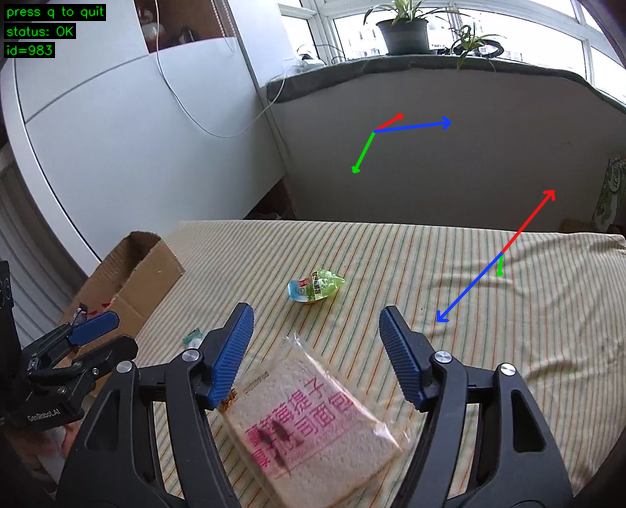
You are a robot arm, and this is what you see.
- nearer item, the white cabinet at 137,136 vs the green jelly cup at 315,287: the green jelly cup
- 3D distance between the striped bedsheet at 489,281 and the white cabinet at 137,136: 582 millimetres
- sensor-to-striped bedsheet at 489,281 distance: 173 millimetres
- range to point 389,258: 231 millimetres
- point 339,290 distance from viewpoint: 221 millimetres
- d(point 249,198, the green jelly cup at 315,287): 516 millimetres
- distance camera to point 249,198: 659 millimetres
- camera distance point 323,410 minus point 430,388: 49 millimetres
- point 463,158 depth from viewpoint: 495 millimetres
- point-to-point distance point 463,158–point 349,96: 330 millimetres
